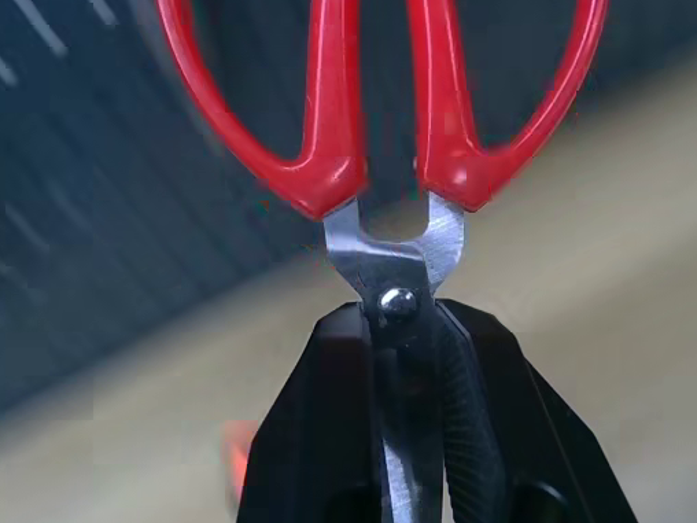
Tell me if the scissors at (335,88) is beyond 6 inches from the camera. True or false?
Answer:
False
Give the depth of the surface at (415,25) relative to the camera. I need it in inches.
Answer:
3.4 inches
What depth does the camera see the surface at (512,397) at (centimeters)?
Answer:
6.8 centimeters
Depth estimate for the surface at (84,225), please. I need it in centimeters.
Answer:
26.8 centimeters
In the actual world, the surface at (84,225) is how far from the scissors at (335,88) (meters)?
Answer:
0.224 meters
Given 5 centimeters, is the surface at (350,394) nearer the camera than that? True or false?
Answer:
False
